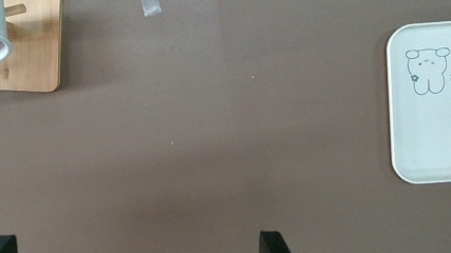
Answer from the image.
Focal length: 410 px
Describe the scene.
A brownish-grey surface is mostly empty, with a pale tray bearing a cartoon animal drawing at the right and part of a wooden board at the upper left. A small translucent, whitish piece lies at the top edge, and a few tiny white specks are scattered about. Dark gripper tips show along the bottom edge.
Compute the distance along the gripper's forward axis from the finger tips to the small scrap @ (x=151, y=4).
~0.421 metres
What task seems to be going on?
The task isn't clear, as the gripper is over a mostly bare surface and isn't visibly holding anything.
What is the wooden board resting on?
A brownish-grey tabletop.
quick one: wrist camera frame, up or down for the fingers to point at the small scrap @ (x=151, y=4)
Up
